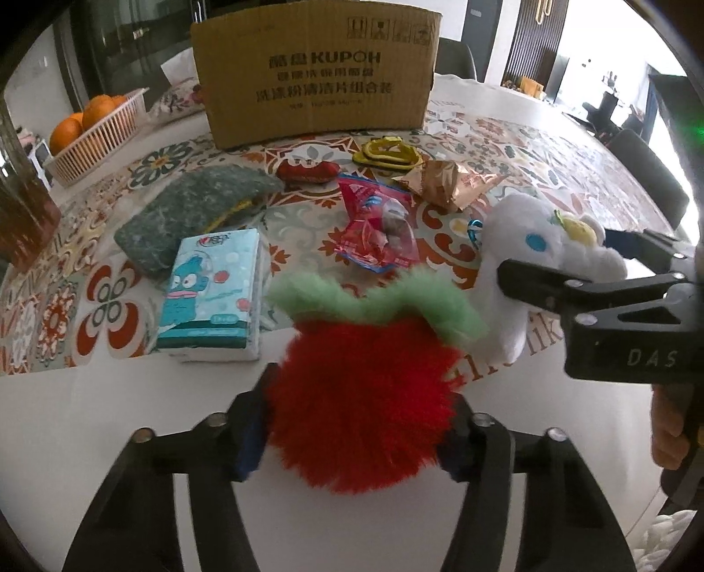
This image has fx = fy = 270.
Which one is closer up, the point at (x=280, y=343) or the point at (x=241, y=466)? Format: JSON
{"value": "point at (x=241, y=466)"}
Any idea how far the point at (x=274, y=84) is from the point at (x=280, y=343), in cm? Format: JSON
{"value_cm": 22.7}
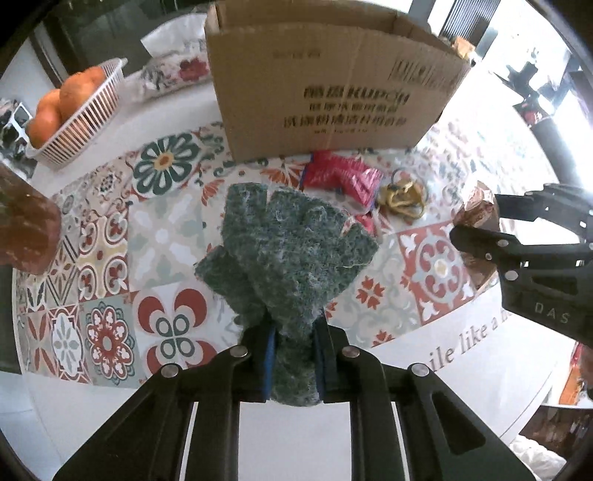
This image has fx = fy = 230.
Which one is closer up, the point at (x=158, y=157) or the point at (x=407, y=78)? Format: JSON
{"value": "point at (x=407, y=78)"}
Any idea how far the point at (x=158, y=157) is from the point at (x=163, y=100), in cm? Format: JSON
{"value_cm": 13.4}
